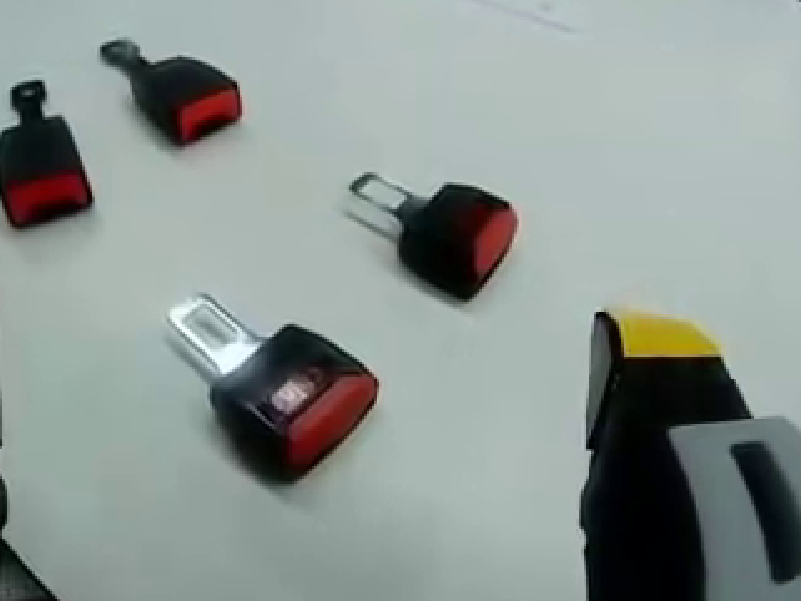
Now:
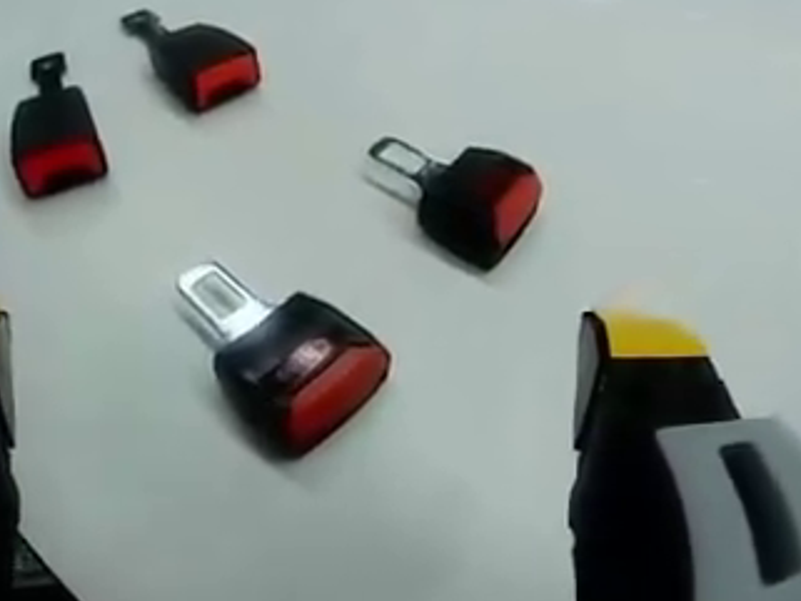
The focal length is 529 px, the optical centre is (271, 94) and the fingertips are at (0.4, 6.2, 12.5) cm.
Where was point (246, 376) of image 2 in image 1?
[243, 405]
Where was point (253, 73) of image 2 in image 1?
[235, 108]
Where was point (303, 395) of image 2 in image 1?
[298, 423]
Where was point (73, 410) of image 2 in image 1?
[69, 439]
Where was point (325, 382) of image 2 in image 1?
[319, 410]
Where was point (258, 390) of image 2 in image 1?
[256, 418]
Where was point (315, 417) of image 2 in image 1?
[310, 444]
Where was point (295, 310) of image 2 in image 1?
[287, 341]
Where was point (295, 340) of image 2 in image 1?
[288, 370]
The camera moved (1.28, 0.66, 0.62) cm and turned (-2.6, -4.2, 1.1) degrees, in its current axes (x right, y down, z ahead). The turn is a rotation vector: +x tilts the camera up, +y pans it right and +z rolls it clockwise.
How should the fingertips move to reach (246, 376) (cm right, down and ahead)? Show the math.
Match in image 1: (243, 405)
Lens distortion: large, but it mostly cancels out here
With the camera's turn undone = (243, 405) rotated by (2.6, 4.2, -1.1) degrees = (288, 373)
Parallax in x = 288 - 246 = 42 px
Pixels from centre = 288 - 271 = 17 px
Depth = (focal length * move right - pixels from centre * move ahead) / parallax = (529 * 1.28 - 17 * 0.62) / 42 = (677.12 - 10.54) / 42 = 666.58 / 42 = 15.9 cm
Right of the camera ~ -0.9 cm
Down from the camera ~ 9.5 cm
From the fingertips = (right, down, depth) - fingertips = (-0.9, 9.5, 15.9) - (0.4, 6.2, 12.5) = (-1.3, 3.3, 3.4) cm
Between the fingers? no
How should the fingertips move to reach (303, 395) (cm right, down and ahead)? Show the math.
Match in image 1: (298, 423)
Lens distortion: large, but it mostly cancels out here
With the camera's turn undone = (298, 423) rotated by (2.6, 4.2, -1.1) degrees = (342, 392)
Parallax in x = 342 - 303 = 39 px
Pixels from centre = 342 - 271 = 71 px
Depth = (focal length * move right - pixels from centre * move ahead) / parallax = (529 * 1.28 - 71 * 0.62) / 39 = (677.12 - 44.02) / 39 = 633.1 / 39 = 16.2 cm
Right of the camera ~ 1.1 cm
Down from the camera ~ 10.5 cm
From the fingertips = (right, down, depth) - fingertips = (1.1, 10.5, 16.2) - (0.4, 6.2, 12.5) = (0.7, 4.3, 3.7) cm
Between the fingers? no
